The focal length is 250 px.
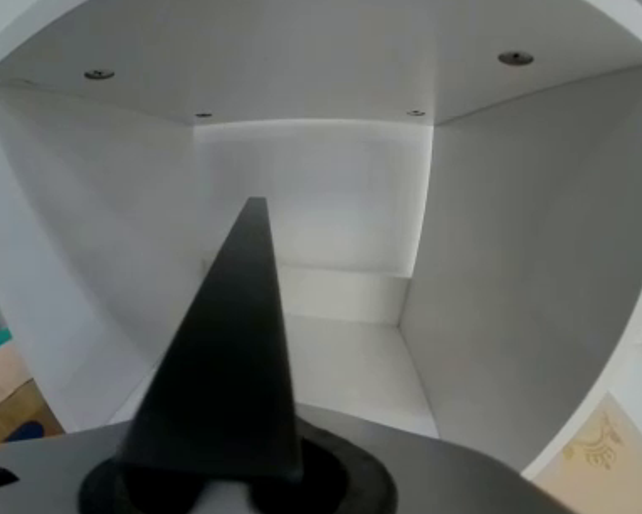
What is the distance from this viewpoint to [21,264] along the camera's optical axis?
7.0cm

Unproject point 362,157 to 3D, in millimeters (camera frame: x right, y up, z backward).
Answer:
(47, 108, -277)

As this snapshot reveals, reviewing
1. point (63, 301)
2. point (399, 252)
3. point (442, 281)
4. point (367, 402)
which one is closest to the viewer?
point (63, 301)

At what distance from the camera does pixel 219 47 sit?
0.281ft

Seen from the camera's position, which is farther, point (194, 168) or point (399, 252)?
point (399, 252)

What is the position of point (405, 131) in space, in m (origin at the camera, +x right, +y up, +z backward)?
(0.095, 0.133, -0.268)

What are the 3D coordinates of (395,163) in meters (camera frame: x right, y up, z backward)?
(0.084, 0.101, -0.278)

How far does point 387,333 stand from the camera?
0.299 meters

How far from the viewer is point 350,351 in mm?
264

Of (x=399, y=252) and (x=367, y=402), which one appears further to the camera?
(x=399, y=252)

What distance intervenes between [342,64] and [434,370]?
230 mm

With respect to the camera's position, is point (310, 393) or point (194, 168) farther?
point (194, 168)

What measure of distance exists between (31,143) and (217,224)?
230 millimetres

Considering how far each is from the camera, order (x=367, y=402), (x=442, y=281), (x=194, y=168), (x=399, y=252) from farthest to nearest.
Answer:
(x=399, y=252) > (x=194, y=168) > (x=442, y=281) > (x=367, y=402)

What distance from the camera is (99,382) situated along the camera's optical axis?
0.123 metres

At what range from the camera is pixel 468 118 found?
0.605ft

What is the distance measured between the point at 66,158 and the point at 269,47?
0.410 feet

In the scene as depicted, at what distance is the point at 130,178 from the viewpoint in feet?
0.501

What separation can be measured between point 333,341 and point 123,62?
289mm

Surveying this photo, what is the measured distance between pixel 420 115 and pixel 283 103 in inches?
4.66

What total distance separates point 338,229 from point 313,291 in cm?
8.0

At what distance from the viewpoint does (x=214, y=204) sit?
0.291 m

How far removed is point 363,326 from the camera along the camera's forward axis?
0.308m
